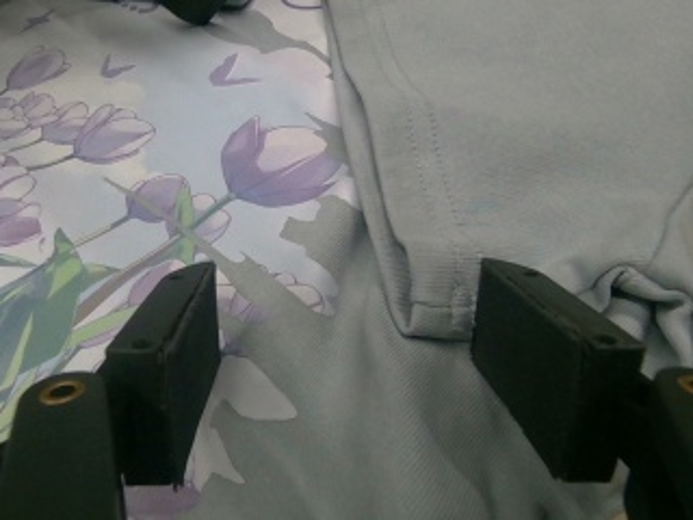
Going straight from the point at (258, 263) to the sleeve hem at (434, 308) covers 0.046 m.
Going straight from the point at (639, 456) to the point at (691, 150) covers 0.085 m.
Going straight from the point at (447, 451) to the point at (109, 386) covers 0.063 m.
